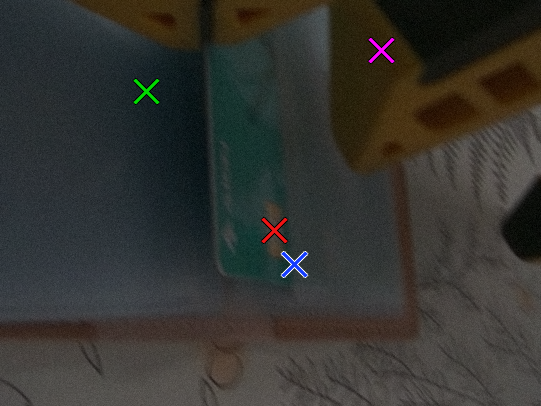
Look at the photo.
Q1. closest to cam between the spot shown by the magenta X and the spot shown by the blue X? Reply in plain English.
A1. Of the spot shown by the magenta X and the spot shown by the blue X, the lower depth value goes to the spot shown by the magenta X.

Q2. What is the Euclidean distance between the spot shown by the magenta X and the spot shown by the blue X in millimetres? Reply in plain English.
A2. A string stretched from the spot shown by the magenta X to the spot shown by the blue X would measure 48 millimetres.

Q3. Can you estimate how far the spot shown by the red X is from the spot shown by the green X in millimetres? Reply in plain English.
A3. distance from the spot shown by the green X to the spot shown by the red X is roughly 39 millimetres

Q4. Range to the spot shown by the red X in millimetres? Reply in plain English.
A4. The scene depth at the spot shown by the red X is 114 millimetres.

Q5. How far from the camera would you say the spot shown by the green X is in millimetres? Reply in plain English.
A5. From the lens, the spot shown by the green X is about 110 millimetres away.

